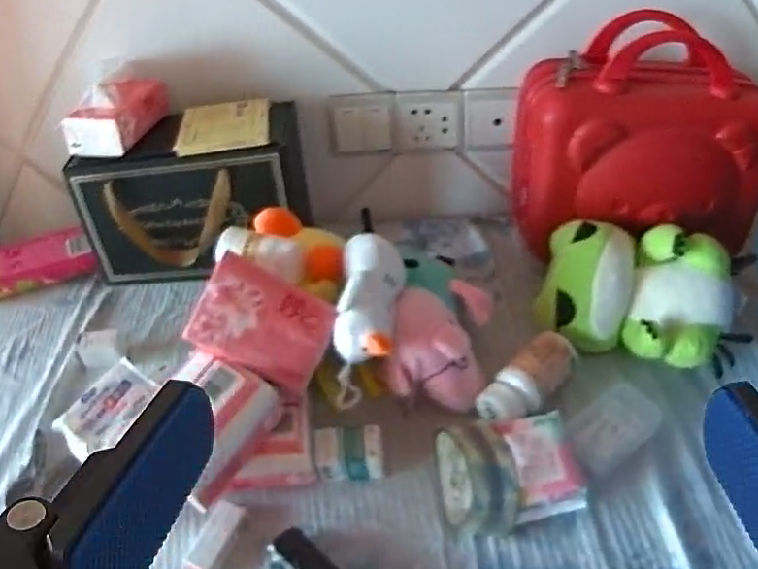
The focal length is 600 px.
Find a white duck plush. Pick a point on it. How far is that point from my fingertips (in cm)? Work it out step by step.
Where the fingertips would meet: pixel (460, 368), depth ≈ 13.1 cm
White duck plush: pixel (366, 296), depth ≈ 50.4 cm
Forward = object depth − fingertip depth = 50.4 − 13.1 = 37.3 cm
Right of the fingertips ≈ -8.1 cm
Down from the fingertips ≈ 3.7 cm
Distance = √(forward² + right² + down²) = √(37.3² + (-8.1)² + 3.7²) = 38.3 cm
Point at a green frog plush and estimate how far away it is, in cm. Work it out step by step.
Location: (628, 290)
Edges: (628, 350), (648, 231)
Size in pixels = √((648 − 628)² + (350 − 231)²) = 121 px
Actual size ≈ 12.7 cm
Distance from the camera = focal length × actual size / size in pixels = 600 × 12.7 / 121 = 63.0 cm
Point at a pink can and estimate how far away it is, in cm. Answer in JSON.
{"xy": [31, 261], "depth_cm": 64.6}
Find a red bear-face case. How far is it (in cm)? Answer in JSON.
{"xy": [642, 150], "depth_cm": 60.9}
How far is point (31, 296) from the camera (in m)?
0.66
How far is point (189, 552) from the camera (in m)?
0.41
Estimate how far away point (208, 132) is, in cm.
62.4
